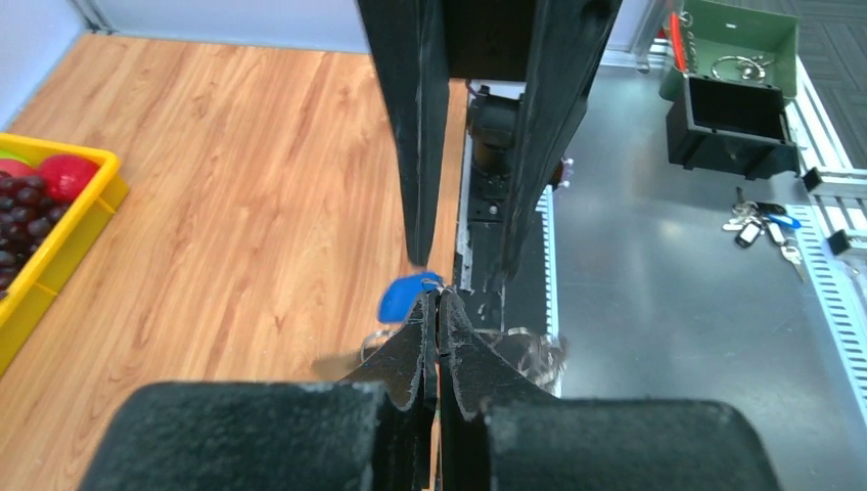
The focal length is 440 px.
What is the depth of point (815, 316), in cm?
54.6
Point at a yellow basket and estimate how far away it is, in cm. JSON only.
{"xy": [49, 268], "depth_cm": 51.5}
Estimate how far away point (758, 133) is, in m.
0.669
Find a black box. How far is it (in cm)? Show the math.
Pixel: (732, 145)
Edge pixels: (728, 172), (741, 83)
Size in the image = sqrt((741 - 728)**2 + (172 - 83)**2) = 90 px
Actual size ~ 13.5 cm
Distance = focal length * actual size / size in the image = 440 * 13.5 / 90 = 66.0 cm
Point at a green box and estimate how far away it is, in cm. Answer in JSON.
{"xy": [735, 31], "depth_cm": 77.1}
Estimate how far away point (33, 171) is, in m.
0.555
